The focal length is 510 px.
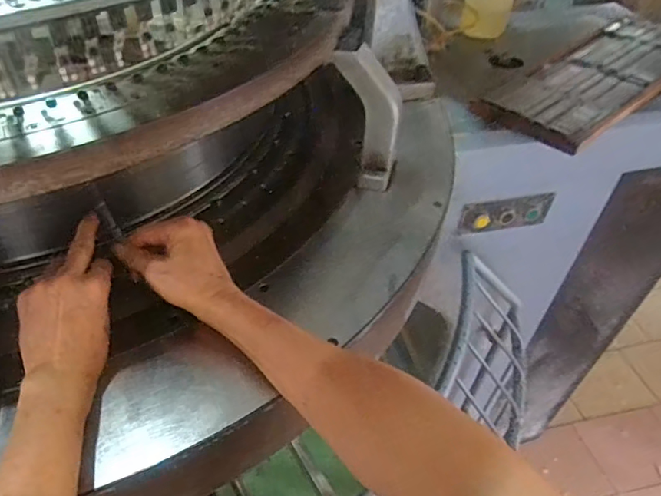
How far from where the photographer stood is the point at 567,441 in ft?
5.72

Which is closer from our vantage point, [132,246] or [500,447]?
[500,447]

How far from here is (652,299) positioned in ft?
8.16

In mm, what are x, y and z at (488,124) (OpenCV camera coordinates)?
(236, -181, 828)

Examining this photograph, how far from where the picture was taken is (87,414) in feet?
1.26

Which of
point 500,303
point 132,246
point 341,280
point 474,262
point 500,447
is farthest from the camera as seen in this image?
point 500,303

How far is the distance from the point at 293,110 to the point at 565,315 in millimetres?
832

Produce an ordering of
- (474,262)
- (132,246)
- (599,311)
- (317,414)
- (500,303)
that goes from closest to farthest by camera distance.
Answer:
(317,414), (132,246), (474,262), (500,303), (599,311)

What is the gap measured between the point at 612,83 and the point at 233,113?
71.9 cm

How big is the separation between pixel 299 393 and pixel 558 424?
1.67 meters

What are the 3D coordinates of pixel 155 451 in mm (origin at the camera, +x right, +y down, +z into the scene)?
(-143, 166, 386)

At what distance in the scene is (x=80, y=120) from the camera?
39.3 cm

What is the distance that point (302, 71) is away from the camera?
20.35 inches

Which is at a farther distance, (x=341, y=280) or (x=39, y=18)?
(x=341, y=280)

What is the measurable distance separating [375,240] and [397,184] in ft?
0.37

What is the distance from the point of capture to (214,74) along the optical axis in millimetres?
460

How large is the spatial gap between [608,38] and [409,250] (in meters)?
0.75

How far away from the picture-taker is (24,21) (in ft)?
1.15

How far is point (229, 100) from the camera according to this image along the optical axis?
0.45 meters

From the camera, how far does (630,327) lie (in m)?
2.01

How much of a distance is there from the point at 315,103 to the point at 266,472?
933mm

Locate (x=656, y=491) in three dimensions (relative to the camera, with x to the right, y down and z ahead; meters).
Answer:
(1.021, 0.773, 1.624)

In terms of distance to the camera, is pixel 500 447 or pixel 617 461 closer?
pixel 500 447
